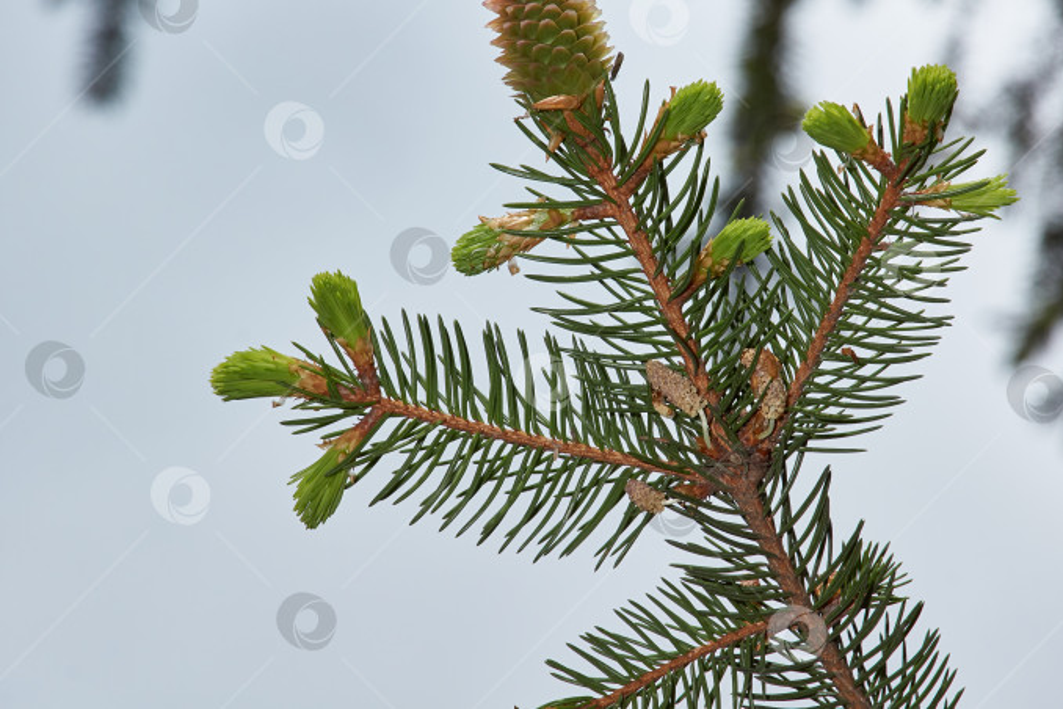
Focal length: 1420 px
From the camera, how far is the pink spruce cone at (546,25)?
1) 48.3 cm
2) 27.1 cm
2)
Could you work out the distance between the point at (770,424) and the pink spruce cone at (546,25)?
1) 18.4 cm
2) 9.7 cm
2)
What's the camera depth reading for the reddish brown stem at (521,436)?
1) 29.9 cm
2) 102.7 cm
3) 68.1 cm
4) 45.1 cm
1)
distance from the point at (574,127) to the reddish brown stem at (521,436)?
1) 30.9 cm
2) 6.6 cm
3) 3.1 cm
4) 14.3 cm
2)
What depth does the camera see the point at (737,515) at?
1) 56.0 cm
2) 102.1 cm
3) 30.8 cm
3)
